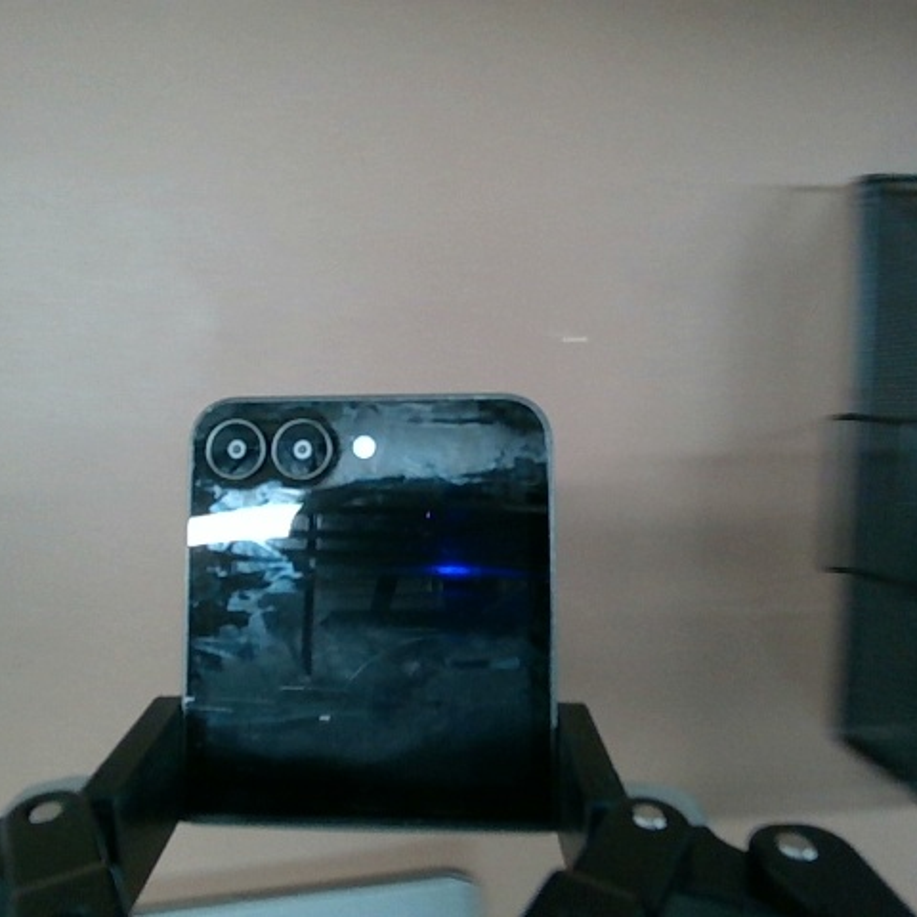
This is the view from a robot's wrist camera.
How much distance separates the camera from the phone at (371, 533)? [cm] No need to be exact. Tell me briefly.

Around 15 centimetres.

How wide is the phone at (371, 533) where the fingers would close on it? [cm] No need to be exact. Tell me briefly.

That'd be about 7 centimetres.

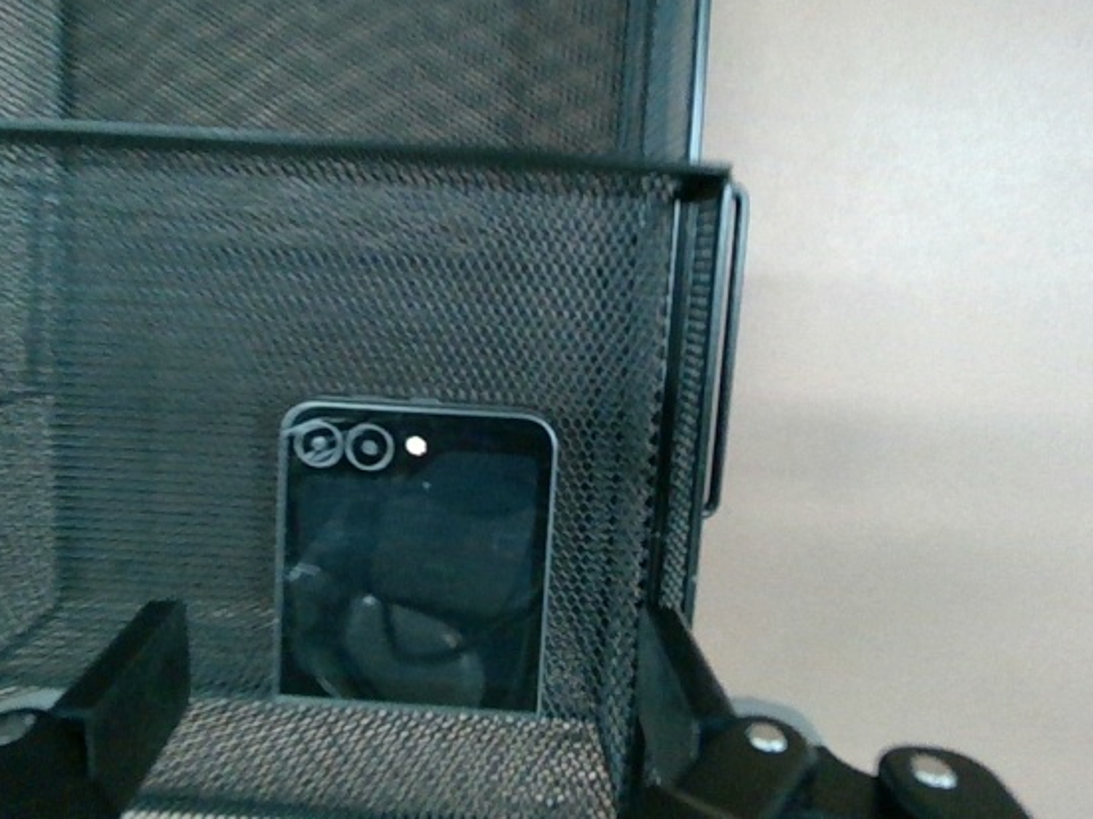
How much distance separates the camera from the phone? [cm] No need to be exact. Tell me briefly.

Around 20 centimetres.

